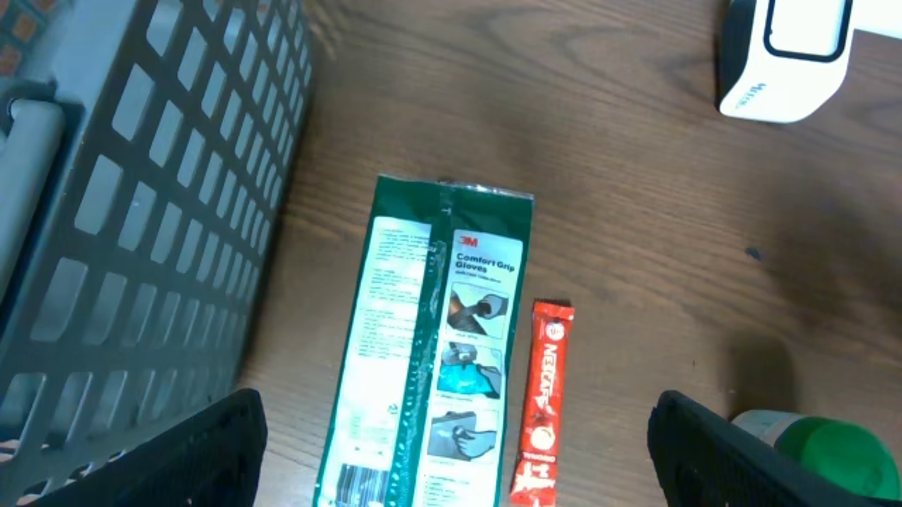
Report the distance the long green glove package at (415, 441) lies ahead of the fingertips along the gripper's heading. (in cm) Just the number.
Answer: 17.4
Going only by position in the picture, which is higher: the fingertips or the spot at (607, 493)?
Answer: the fingertips
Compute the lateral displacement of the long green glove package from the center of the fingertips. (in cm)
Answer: left 2.9
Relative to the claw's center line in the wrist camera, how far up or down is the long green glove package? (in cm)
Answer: down 20.4
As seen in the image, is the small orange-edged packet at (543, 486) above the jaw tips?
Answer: no
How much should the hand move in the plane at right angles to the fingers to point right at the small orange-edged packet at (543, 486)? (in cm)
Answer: right 6.8; down 23.8
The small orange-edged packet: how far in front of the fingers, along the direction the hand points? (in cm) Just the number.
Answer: 16.1
